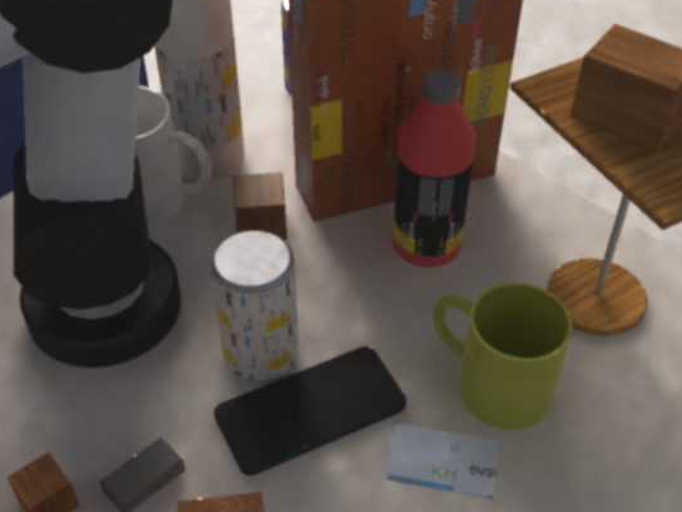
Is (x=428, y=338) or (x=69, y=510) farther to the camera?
(x=428, y=338)

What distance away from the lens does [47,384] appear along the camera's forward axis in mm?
828

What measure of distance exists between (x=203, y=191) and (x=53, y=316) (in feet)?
0.74

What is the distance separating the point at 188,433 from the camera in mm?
795

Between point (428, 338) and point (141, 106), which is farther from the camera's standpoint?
point (141, 106)

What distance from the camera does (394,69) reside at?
86.1 centimetres

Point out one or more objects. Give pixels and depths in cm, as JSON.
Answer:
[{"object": "mug", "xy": [514, 333], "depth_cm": 82.7}, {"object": "cube", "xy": [43, 489], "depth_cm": 72.1}, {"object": "bottle", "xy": [433, 174], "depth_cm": 83.6}, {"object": "phone", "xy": [307, 409], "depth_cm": 80.2}]

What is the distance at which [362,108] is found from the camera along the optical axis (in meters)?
0.88

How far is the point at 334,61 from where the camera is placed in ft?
2.73

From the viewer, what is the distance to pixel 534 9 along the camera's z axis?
2.31 meters

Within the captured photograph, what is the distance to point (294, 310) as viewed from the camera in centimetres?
79.4

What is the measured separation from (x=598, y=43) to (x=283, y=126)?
42.9 cm

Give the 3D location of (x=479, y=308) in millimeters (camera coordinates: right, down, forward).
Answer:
(111, 42, 782)

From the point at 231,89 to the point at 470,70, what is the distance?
22.9 centimetres

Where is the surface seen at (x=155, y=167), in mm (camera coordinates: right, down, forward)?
(-173, -83, 910)

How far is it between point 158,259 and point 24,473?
0.23 m

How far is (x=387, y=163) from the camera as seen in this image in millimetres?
940

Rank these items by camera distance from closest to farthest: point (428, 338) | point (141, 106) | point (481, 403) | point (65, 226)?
1. point (65, 226)
2. point (481, 403)
3. point (428, 338)
4. point (141, 106)
